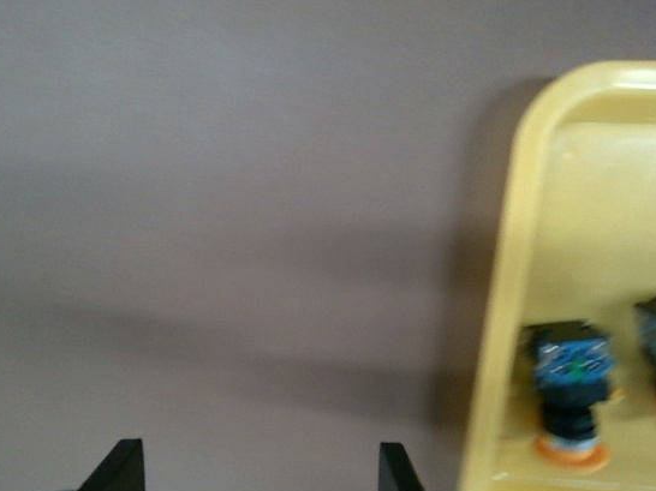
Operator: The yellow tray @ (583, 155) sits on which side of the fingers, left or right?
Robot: Right
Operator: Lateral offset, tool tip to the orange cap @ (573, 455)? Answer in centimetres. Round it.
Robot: Right by 17 cm
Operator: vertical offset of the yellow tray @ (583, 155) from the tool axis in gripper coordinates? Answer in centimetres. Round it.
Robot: Up by 12 cm
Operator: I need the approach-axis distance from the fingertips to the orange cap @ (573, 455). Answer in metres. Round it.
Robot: 0.09 m
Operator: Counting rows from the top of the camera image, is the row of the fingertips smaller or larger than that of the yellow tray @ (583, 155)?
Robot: Larger
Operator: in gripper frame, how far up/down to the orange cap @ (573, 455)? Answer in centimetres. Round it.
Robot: Down by 4 cm
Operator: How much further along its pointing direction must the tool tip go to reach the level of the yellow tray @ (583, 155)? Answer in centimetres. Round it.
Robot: 8 cm
